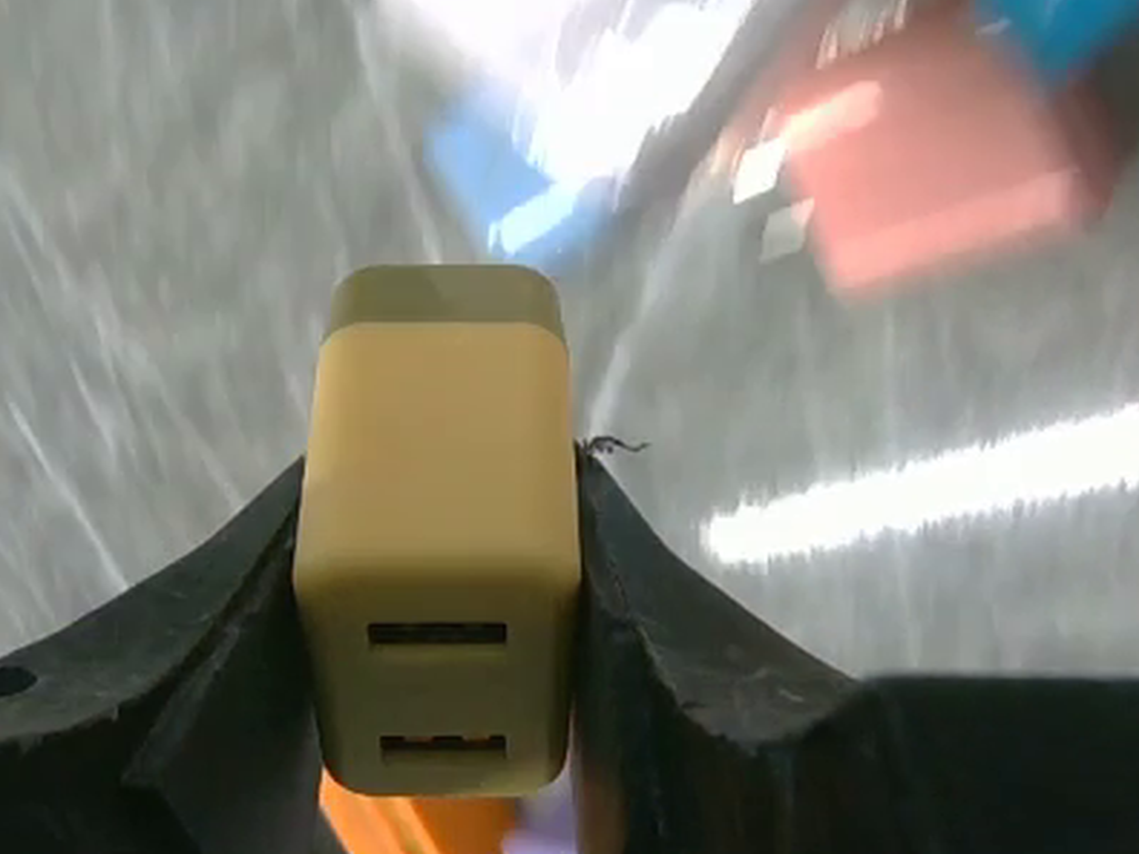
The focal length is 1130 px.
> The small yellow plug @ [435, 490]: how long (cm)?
6 centimeters.
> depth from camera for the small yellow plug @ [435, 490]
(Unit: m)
0.10 meters.
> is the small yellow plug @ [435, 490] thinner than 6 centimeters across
Yes.
